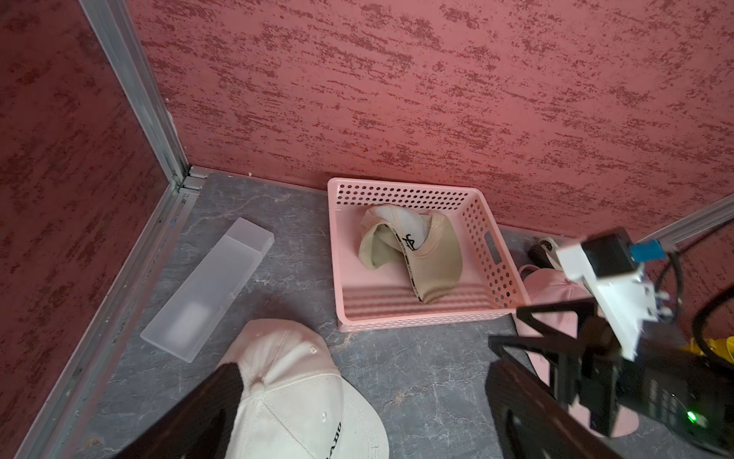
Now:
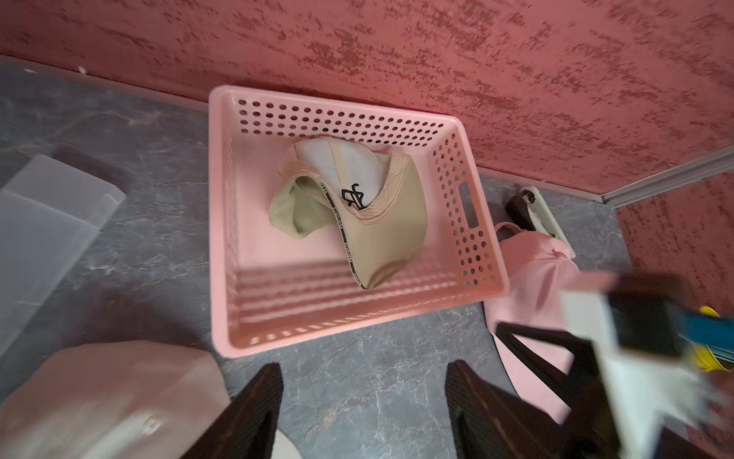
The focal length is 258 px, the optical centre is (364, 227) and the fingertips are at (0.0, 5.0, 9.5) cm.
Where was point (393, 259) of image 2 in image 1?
[440, 284]
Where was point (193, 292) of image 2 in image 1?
[310, 299]
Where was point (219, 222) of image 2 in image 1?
[336, 250]
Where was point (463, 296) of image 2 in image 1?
[494, 308]
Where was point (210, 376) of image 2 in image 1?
[326, 348]
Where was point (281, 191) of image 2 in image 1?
[367, 234]
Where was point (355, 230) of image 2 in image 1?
[413, 261]
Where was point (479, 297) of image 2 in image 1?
[506, 308]
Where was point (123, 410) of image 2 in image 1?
[300, 339]
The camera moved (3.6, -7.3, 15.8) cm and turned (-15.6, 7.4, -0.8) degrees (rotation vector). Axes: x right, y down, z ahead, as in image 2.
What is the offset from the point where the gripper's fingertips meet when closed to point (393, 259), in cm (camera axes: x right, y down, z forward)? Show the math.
Same point in image 1: (440, 284)
Lens distortion: small
Without the rotation = (440, 284) rotated by (15.6, -7.4, 0.8) degrees = (403, 213)
Parallax in y = 213 − 259 = -46 px
Pixels from centre = 213 − 227 = -14 px
Depth = (focal length × move down − pixels from centre × move ahead) / parallax = (258 × (-7.3) − (-14) × 15.8) / (-46) = (-1883.4 − (-221.2)) / (-46) = -1662.2 / (-46) = 36.1 cm
Right of the camera ≈ 4.2 cm
Down from the camera ≈ 4.1 cm
Offset = (right, down, depth) − fingertips = (4.2, 4.1, 36.1) − (0.0, 5.0, 9.5) = (4.2, -0.9, 26.6) cm
Would closing now pinch that exact spot? no
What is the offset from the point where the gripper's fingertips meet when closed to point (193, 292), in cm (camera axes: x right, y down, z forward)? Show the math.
Same point in image 1: (310, 299)
Lens distortion: small
Without the rotation = (310, 299) rotated by (15.6, -7.4, 0.8) degrees = (276, 227)
Parallax in x = 276 − 193 = 83 px
Pixels from centre = 276 − 364 = -88 px
Depth = (focal length × move right − pixels from centre × move ahead) / parallax = (258 × 3.6 − (-88) × 15.8) / 83 = (928.8 − (-1390.4)) / 83 = 2319.2 / 83 = 27.9 cm
Right of the camera ≈ -18.4 cm
Down from the camera ≈ 6.6 cm
Offset = (right, down, depth) − fingertips = (-18.4, 6.6, 27.9) − (0.0, 5.0, 9.5) = (-18.4, 1.6, 18.4) cm
Would closing now pinch that exact spot? no
